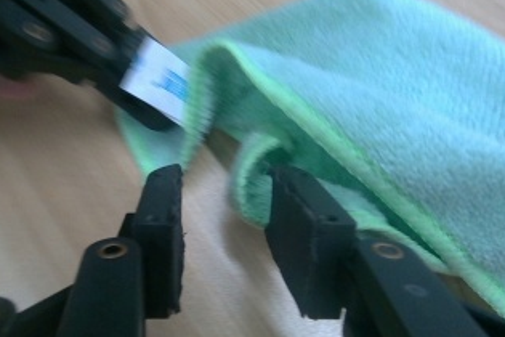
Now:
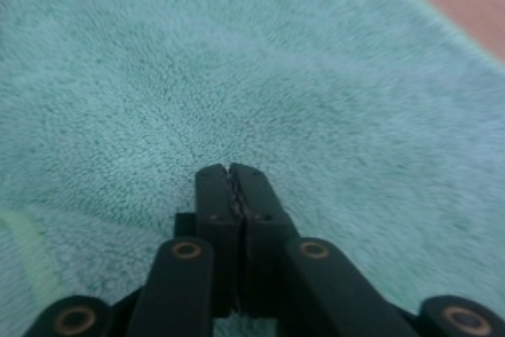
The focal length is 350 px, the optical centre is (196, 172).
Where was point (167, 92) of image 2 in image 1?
hidden
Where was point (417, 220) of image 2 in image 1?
out of view
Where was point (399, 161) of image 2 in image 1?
hidden
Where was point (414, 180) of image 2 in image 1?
hidden
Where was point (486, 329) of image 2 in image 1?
on the gripper
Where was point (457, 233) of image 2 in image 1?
out of view
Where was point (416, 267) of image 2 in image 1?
out of view
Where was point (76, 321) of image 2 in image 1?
on the gripper
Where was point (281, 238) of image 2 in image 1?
on the gripper
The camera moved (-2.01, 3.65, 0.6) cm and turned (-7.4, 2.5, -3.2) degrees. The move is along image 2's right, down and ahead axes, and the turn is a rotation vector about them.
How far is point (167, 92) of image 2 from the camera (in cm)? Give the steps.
Match in image 1: hidden, so can't triangulate
Depth by eye ≈ 11.3 cm
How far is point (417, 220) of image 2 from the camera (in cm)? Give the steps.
Match in image 1: out of view, so can't triangulate
Depth by eye ≈ 9.5 cm
